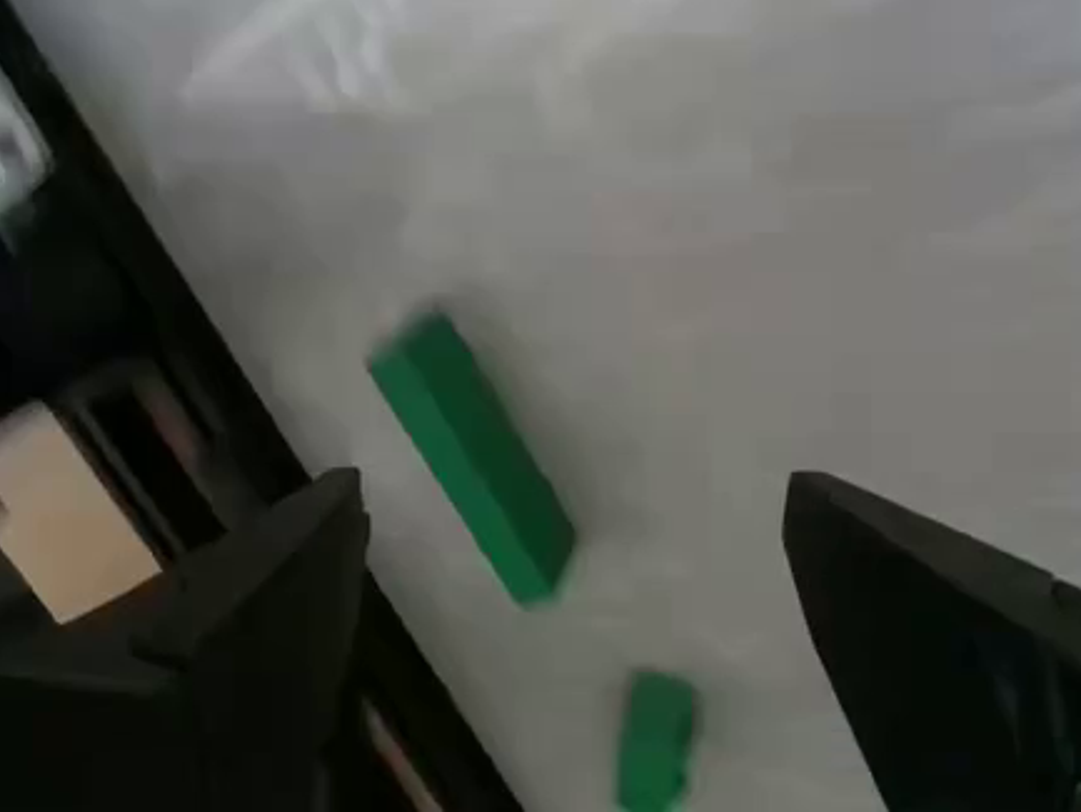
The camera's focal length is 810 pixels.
[INFO] approx. length of the long green block near (x=430, y=378): 9.0 centimeters
